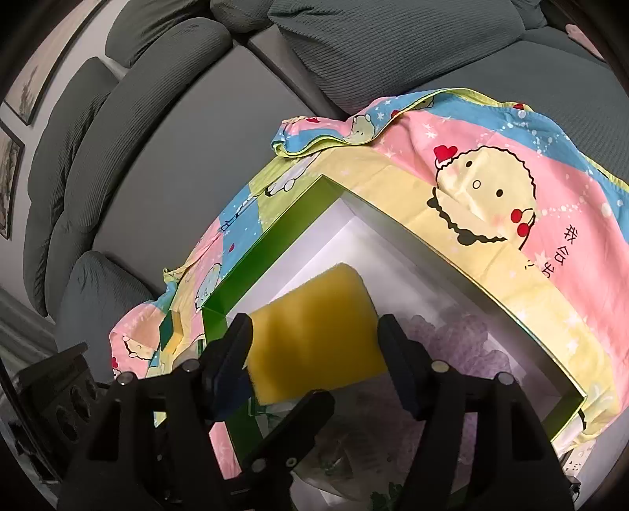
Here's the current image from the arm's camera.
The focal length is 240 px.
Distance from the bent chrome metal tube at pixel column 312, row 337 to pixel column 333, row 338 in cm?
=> There isn't a bent chrome metal tube in this view.
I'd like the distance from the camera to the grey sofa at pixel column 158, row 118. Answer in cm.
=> 43.3 centimetres.
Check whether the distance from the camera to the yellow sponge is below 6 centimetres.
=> Nope.
